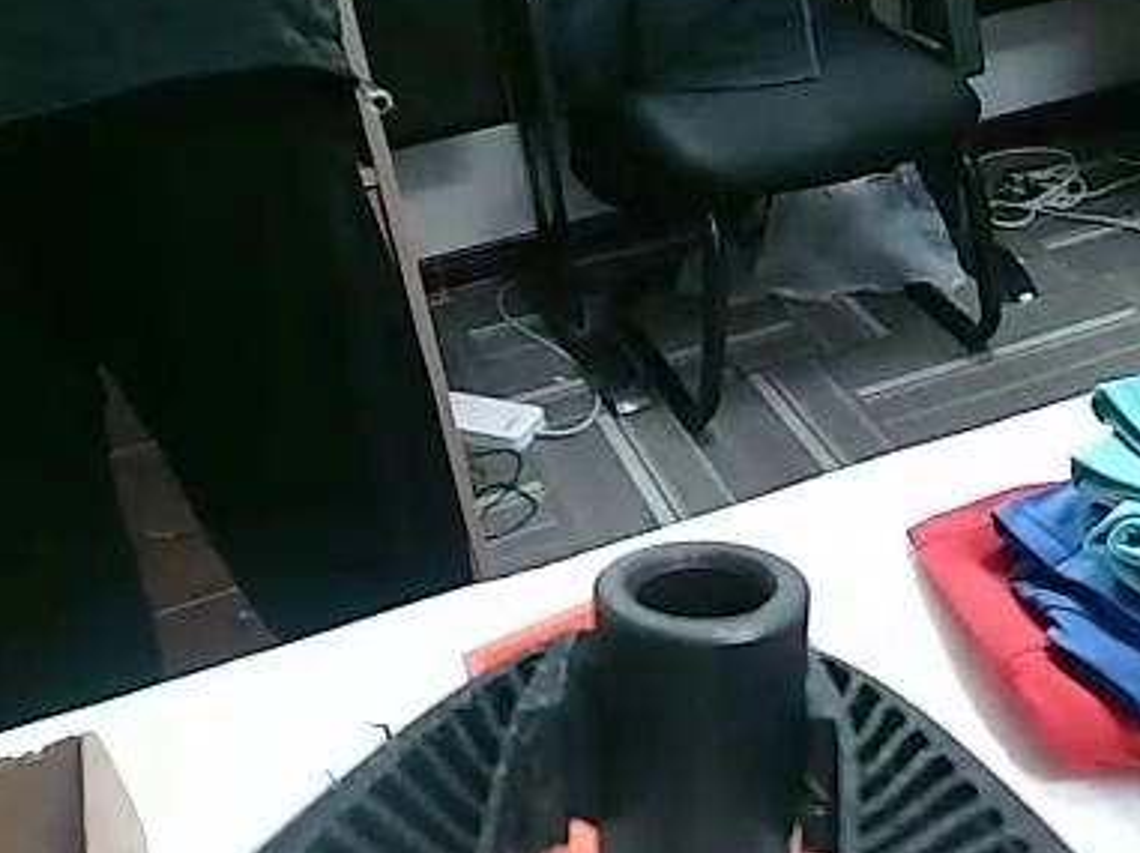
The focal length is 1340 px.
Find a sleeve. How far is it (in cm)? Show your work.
Position in the image: (704, 785)
Opposite edges: (600, 754), (806, 765)
Apparent size = sqrt((806 - 600)^2 + (765 - 754)^2) = 206 px
Real size ≈ 2.0 cm
Depth = focal length * real size / apparent size = 1340 * 2.0 / 206 = 13.0 cm
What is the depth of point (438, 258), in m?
1.971
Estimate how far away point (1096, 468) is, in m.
0.480
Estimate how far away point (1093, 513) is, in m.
0.487
